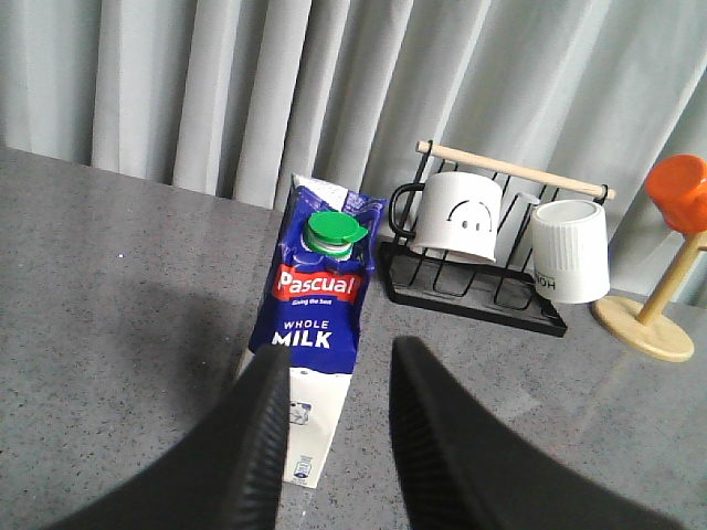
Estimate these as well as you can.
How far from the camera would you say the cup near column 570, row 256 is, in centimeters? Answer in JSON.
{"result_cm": 60.0}
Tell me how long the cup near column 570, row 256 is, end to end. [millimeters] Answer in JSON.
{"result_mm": 118}
